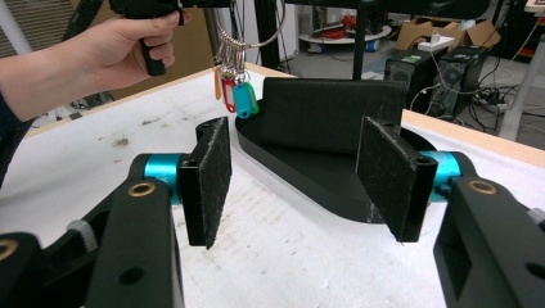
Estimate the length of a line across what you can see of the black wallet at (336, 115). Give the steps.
Physical span: about 18.2 cm
Endpoints: (261, 114), (400, 117)
Span in the image = sqrt((400 - 261)^2 + (117 - 114)^2) = 139 px
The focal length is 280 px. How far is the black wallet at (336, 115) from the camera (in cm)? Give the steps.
Depth = focal length * physical span / span in the image = 280 * 18.2 / 139 = 36.7 cm
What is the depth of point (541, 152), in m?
0.36
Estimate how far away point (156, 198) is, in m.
0.07
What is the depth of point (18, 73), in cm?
28.9
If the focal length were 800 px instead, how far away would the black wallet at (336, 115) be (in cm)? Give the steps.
Depth = focal length * physical span / span in the image = 800 * 18.2 / 139 = 104.7 cm
